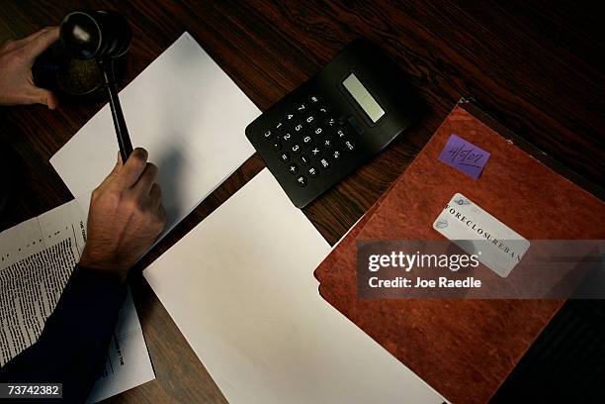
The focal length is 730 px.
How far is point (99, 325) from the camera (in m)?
0.92
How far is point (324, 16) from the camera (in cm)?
93.8
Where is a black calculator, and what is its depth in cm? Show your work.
Position in the image: (333, 121)
Opposite edges: (272, 172), (398, 69)
Size in the image = sqrt((398 - 272)^2 + (172 - 69)^2) = 163 px
True size: about 19.8 cm
Distance from the camera = focal length * true size / size in the image = 730 * 19.8 / 163 = 88.7 cm
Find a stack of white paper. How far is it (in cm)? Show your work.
Position in the image: (169, 130)
Opposite edges: (62, 177), (244, 94)
Size in the image = sqrt((244 - 62)^2 + (177 - 94)^2) = 200 px
True size: about 26.2 cm
Distance from the camera = focal length * true size / size in the image = 730 * 26.2 / 200 = 95.6 cm
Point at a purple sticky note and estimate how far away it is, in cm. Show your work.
Position in the image: (464, 156)
Opposite edges: (445, 146), (482, 166)
Size in the image = sqrt((482 - 445)^2 + (166 - 146)^2) = 42 px
True size: about 4.8 cm
Distance from the camera = focal length * true size / size in the image = 730 * 4.8 / 42 = 83.4 cm
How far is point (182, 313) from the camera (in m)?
0.93
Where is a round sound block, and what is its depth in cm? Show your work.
Position in the image: (71, 74)
Opposite edges: (33, 66), (120, 77)
Size in the image = sqrt((120 - 33)^2 + (77 - 66)^2) = 88 px
True size: about 11.6 cm
Distance from the camera = focal length * true size / size in the image = 730 * 11.6 / 88 = 96.2 cm
